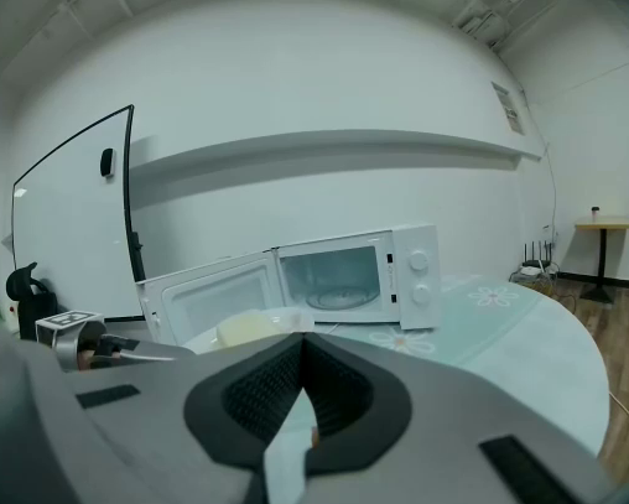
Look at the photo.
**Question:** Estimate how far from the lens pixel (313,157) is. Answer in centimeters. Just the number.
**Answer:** 91

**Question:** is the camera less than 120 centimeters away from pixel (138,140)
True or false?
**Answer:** true

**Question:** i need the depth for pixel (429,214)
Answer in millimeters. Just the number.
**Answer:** 1088

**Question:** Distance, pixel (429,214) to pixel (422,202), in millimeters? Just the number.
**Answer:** 91

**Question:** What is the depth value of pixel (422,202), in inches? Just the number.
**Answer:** 42

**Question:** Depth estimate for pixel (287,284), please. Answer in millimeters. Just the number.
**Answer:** 592

